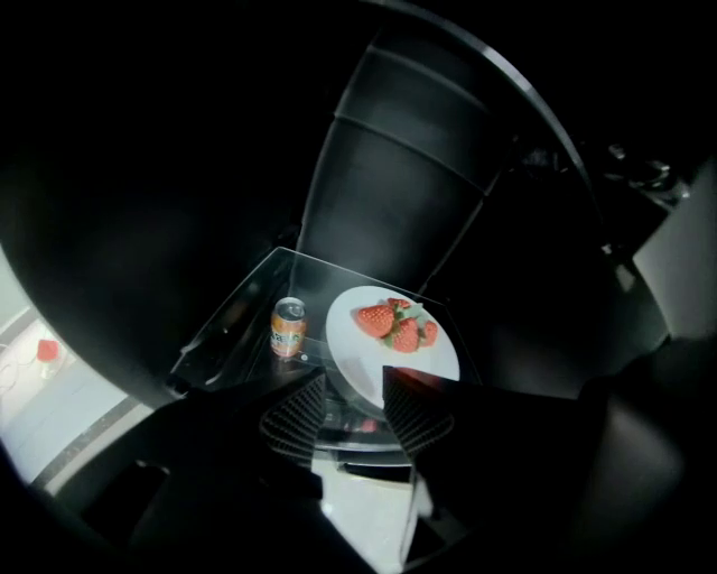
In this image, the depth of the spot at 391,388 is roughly 3 inches.
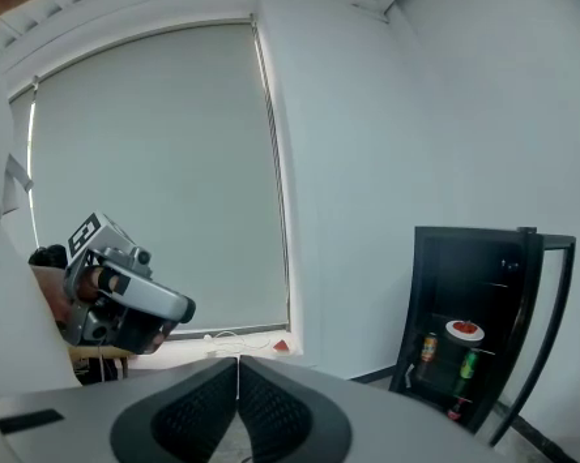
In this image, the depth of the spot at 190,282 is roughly 39 inches.
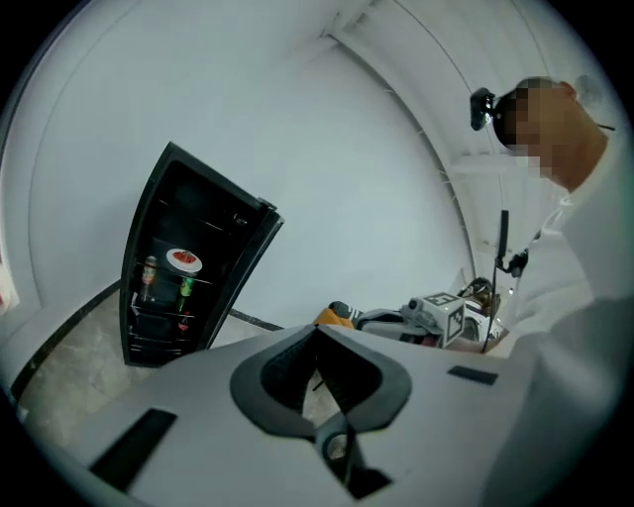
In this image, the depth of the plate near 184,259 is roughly 20 inches.
